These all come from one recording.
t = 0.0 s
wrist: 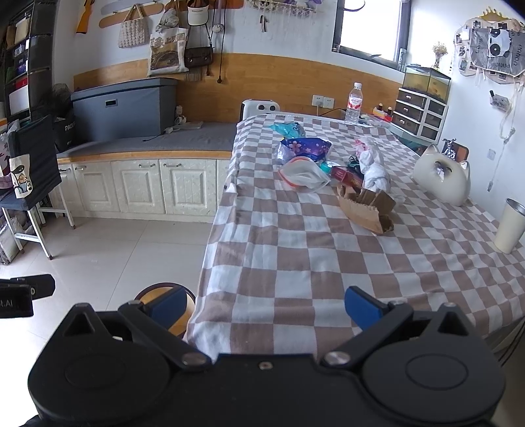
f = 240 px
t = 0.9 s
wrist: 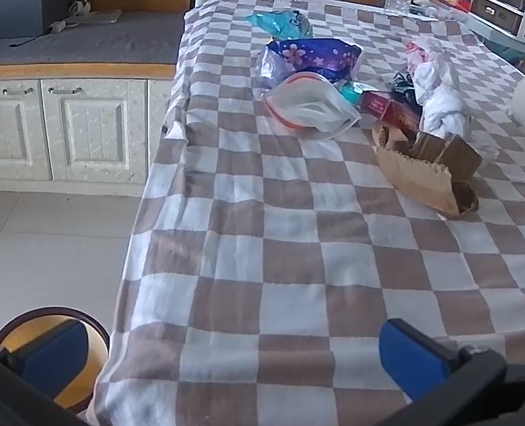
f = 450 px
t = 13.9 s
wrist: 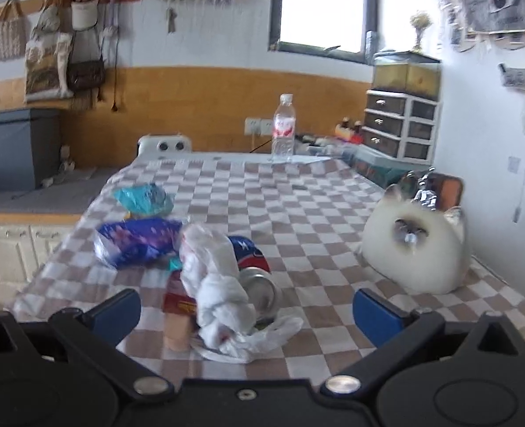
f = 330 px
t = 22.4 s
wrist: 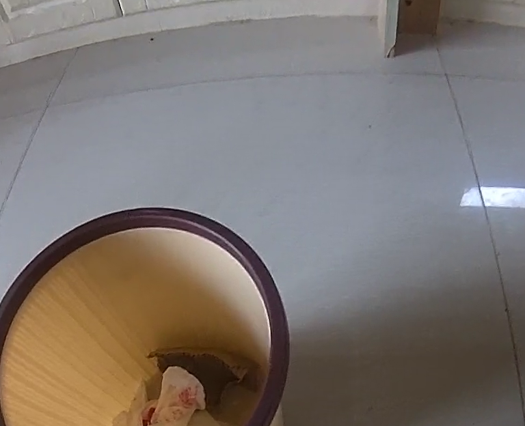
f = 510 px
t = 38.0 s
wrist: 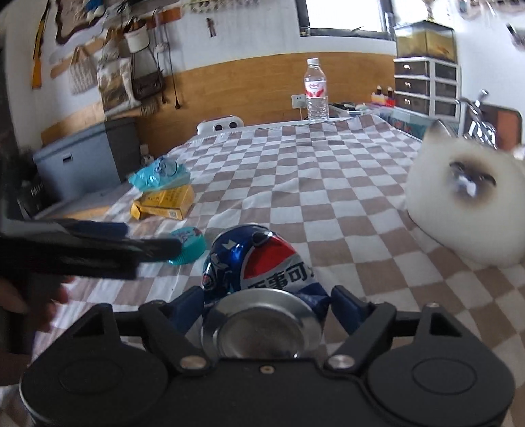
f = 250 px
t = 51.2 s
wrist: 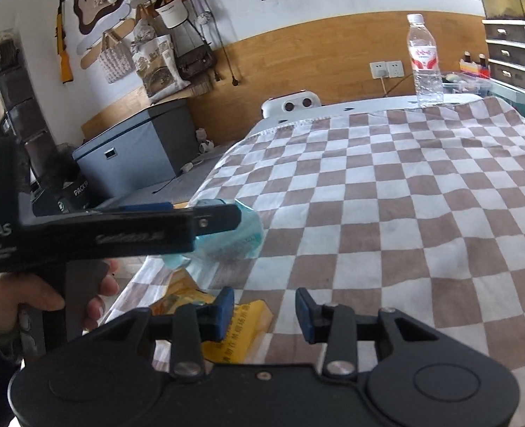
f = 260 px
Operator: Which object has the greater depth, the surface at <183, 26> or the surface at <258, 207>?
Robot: the surface at <183, 26>
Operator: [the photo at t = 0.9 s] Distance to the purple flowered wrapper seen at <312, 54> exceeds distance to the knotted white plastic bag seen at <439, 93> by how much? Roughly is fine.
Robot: 114mm
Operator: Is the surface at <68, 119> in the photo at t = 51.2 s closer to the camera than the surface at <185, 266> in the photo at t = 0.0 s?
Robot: no
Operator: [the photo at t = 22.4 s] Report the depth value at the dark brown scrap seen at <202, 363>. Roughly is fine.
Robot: 533mm
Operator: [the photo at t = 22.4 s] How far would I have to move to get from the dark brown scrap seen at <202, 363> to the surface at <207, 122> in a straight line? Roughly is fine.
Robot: 460mm
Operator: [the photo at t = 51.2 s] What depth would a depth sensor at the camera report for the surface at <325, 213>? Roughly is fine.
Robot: 268mm
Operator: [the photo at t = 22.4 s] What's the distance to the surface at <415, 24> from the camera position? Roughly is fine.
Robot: 942mm
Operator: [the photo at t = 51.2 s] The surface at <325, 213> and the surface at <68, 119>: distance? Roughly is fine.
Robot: 2130mm
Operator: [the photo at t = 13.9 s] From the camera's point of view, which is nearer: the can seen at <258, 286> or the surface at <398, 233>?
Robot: the can seen at <258, 286>
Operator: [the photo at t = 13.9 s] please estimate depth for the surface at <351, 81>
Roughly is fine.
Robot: 1691mm
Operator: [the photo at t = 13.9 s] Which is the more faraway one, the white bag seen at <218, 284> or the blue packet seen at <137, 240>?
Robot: the blue packet
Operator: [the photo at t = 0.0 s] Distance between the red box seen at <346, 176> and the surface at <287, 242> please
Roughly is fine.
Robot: 194mm
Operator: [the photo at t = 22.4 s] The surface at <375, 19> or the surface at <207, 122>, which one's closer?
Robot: the surface at <207, 122>
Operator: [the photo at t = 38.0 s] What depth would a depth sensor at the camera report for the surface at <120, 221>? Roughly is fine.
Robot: 355mm
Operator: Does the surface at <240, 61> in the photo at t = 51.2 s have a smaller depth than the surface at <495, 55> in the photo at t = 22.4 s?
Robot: no
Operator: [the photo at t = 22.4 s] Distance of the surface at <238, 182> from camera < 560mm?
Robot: no
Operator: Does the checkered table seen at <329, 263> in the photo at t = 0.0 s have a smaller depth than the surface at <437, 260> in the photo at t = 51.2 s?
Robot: no
